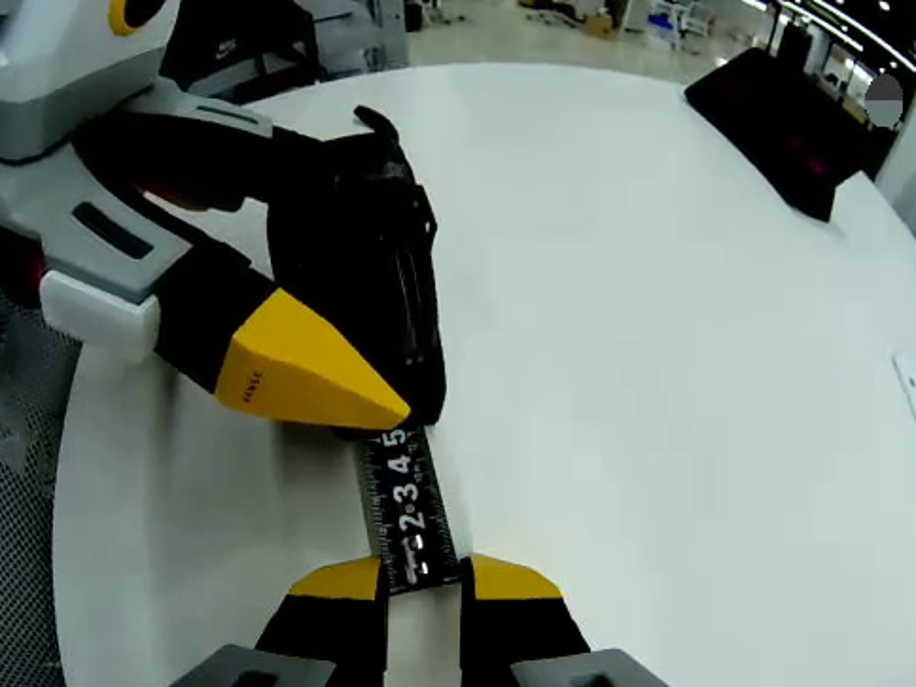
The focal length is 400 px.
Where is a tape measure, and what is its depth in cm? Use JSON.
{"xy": [402, 493], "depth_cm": 12.7}
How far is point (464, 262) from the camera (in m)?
0.198
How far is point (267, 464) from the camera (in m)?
0.150
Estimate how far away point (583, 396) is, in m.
0.157
